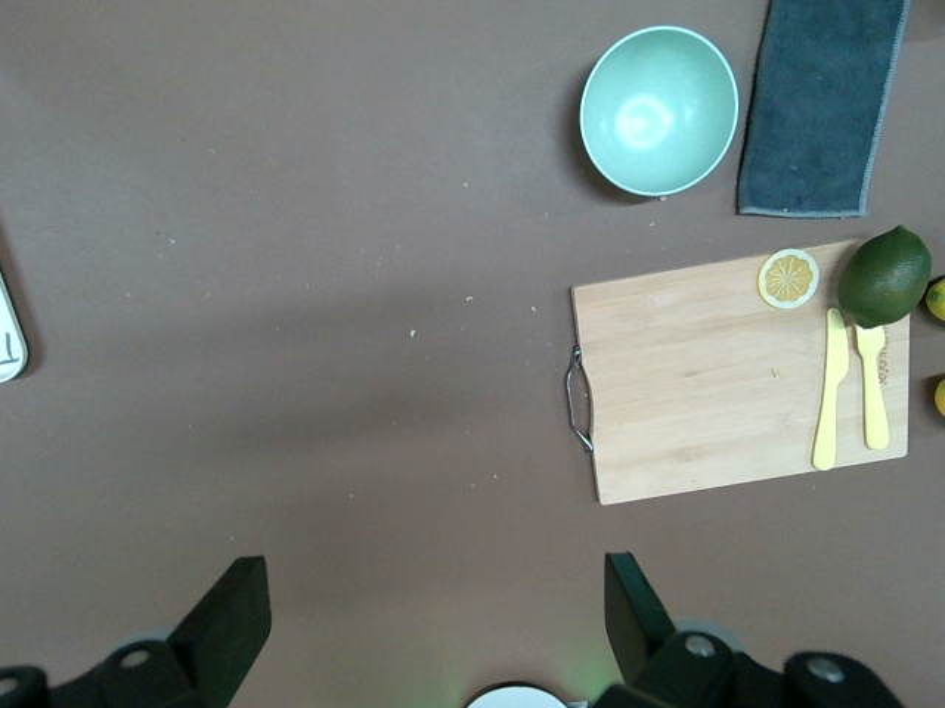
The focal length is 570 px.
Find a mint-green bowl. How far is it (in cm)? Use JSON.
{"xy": [660, 95], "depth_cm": 51.1}
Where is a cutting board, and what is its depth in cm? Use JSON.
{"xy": [706, 375], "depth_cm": 57.4}
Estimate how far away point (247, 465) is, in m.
0.607
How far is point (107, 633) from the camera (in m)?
0.656
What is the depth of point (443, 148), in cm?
53.2
